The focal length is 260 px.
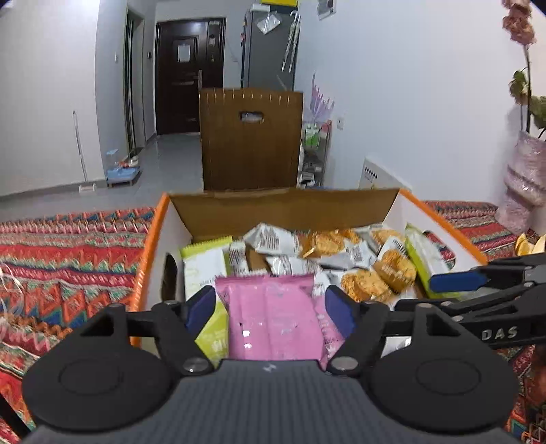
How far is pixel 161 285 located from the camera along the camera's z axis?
19.2 centimetres

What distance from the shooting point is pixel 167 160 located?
2.902 metres

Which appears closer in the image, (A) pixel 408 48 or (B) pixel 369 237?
(B) pixel 369 237

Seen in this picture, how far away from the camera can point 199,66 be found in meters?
3.593

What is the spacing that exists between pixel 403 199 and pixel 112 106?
9.756 feet

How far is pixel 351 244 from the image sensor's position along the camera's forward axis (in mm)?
288

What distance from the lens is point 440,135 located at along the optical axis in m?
0.785

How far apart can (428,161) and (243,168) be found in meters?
0.754

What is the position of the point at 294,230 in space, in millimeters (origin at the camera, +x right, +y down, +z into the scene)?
(30, 4, 339)

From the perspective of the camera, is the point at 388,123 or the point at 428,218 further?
the point at 388,123

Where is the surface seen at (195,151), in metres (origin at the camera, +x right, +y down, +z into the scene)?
(-1.026, -1.025, 3.255)

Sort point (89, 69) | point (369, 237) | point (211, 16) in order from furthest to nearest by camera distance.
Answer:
point (211, 16) → point (89, 69) → point (369, 237)

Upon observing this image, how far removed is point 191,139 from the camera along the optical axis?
3821mm

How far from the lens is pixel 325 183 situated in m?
1.956

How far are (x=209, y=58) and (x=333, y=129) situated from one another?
3.196 m

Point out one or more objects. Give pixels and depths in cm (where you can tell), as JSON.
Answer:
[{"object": "open snack box", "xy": [160, 246], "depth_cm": 21.9}, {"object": "patterned cloth", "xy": [68, 260], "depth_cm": 26.2}, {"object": "pink packet", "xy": [273, 318]}]

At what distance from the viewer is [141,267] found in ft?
0.570

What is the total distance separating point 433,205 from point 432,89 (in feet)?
2.120
